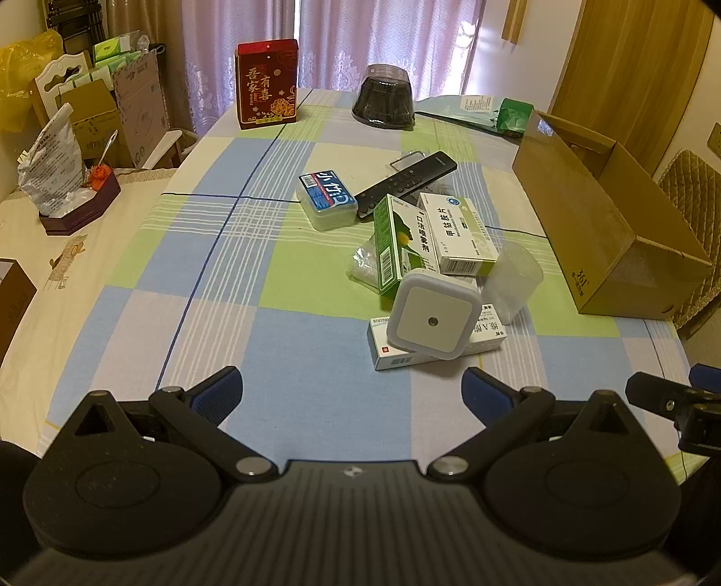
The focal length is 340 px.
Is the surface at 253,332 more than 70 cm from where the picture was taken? No
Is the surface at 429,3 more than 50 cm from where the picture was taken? Yes
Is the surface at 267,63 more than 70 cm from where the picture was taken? No
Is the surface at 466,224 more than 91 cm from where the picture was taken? No
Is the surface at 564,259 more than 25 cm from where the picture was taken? Yes
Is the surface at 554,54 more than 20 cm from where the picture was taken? Yes
